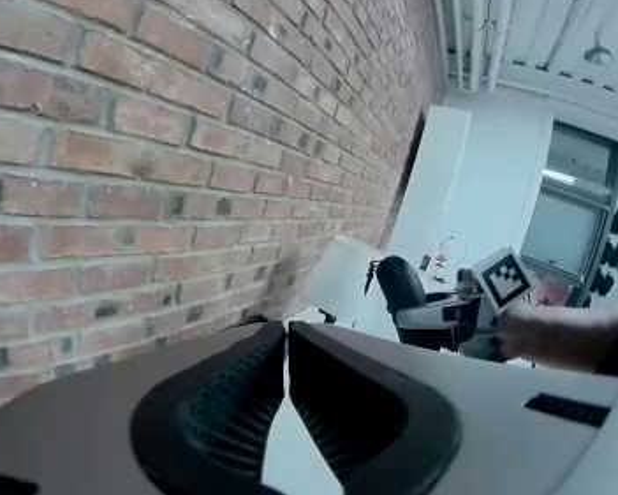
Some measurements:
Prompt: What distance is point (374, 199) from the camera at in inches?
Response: 53.0 inches.

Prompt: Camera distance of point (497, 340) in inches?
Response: 13.1 inches.

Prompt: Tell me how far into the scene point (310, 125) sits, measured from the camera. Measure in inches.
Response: 23.8 inches.

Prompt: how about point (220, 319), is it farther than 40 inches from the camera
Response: No.

